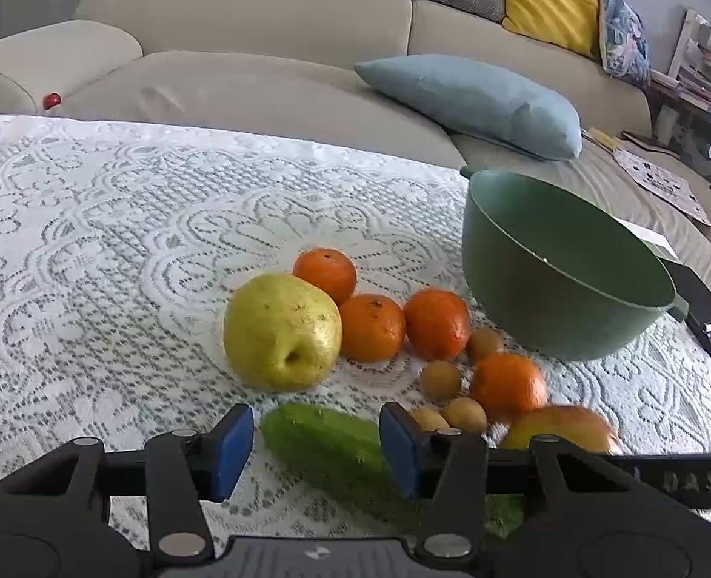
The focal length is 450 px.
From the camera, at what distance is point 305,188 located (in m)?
0.455

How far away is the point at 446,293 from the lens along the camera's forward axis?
0.284 meters

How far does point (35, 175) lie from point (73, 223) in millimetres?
130

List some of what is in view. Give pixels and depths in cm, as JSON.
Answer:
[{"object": "cucumber", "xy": [333, 447], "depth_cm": 18.7}]

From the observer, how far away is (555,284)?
264 millimetres

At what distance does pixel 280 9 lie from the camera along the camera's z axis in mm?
1079

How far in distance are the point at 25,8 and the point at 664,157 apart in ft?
10.406

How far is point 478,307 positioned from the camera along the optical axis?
35.5 cm

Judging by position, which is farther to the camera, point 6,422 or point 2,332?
point 2,332

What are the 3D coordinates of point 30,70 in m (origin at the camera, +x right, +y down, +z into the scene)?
(-0.582, -0.411, 0.596)

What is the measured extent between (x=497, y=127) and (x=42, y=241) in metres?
0.741

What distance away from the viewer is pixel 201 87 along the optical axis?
2.213 ft

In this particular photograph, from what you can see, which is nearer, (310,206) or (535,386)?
(535,386)

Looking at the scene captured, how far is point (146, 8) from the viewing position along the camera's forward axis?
0.999m

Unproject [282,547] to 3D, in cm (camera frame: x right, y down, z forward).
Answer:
(-1.0, 3.8, 5.9)

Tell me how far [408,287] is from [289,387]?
6.44 inches

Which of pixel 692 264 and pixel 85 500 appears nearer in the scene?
pixel 85 500

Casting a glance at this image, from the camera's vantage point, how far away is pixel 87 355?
22.5cm
